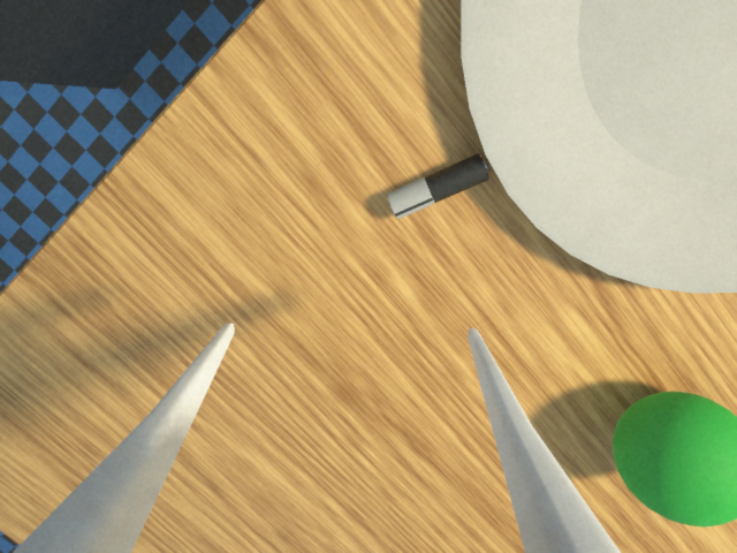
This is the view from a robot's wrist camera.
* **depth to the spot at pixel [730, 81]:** 216 mm
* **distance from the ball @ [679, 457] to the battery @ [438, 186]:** 174 mm
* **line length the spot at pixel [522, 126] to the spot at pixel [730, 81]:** 96 mm
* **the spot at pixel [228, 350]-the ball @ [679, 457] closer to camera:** The ball @ [679, 457]
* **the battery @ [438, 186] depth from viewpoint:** 232 mm
